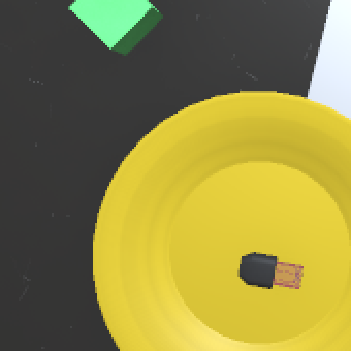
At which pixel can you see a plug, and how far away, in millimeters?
(269, 271), 372 millimeters

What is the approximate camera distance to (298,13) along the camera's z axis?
0.375 metres

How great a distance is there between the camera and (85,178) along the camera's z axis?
15.92 inches

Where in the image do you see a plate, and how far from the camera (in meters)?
(277, 207), 0.381 meters

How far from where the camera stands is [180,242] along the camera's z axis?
0.393 meters

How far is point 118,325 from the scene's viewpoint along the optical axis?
38.7 cm

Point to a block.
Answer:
[116,11]

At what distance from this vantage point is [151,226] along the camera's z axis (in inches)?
15.36

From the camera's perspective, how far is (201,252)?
0.391 meters
